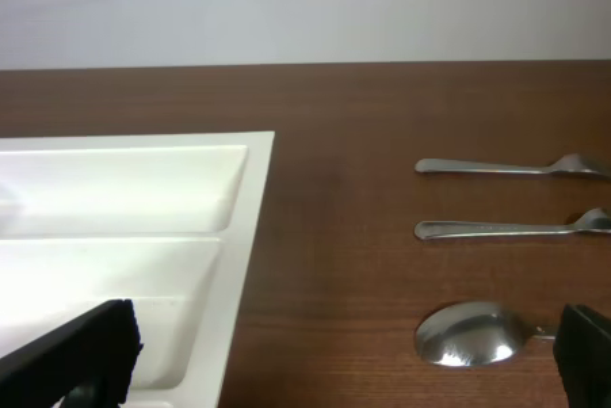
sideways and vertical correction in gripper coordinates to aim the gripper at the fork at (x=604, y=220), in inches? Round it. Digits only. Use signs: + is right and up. +8, -4
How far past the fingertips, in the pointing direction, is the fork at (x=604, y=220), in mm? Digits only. 219
